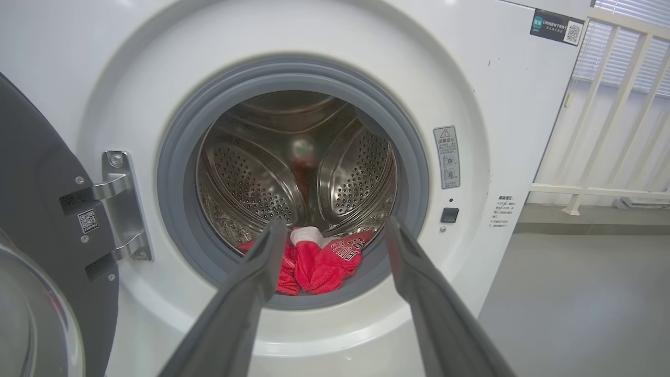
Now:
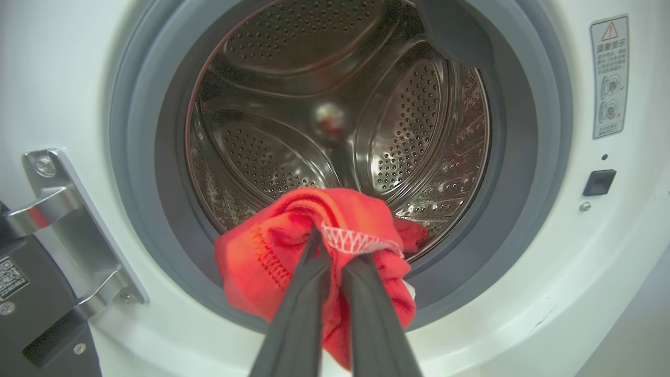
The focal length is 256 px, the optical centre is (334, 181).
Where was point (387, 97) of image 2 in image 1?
[347, 141]
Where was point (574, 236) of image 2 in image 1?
[439, 249]
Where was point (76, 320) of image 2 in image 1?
[111, 260]
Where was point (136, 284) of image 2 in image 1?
[150, 245]
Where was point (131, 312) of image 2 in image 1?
[138, 267]
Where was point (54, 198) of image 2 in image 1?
[118, 180]
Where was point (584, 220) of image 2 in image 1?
[443, 237]
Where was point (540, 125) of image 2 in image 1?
[408, 177]
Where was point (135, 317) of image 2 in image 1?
[140, 271]
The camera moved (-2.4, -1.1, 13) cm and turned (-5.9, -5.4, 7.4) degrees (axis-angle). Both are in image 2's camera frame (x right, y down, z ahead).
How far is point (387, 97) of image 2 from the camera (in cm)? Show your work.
Match in image 1: (347, 141)
Lens distortion: small
With the camera's turn undone = (347, 141) rotated by (5.9, 5.4, -7.4) degrees = (365, 110)
Disparity in x = 365 − 387 = -22 px
Pixels from centre = 365 − 334 = 31 px
Depth = (focal length × move right − pixels from centre × move ahead) ÷ disparity = (256 × (-2.4) − 31 × 13) ÷ (-22) = (-614.4 − 403) ÷ (-22) = -1017.4 ÷ (-22) = 46.2 cm
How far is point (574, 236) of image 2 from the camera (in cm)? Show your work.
Match in image 1: (439, 249)
Lens distortion: too large to triangulate
Depth ≈ 21.7 cm
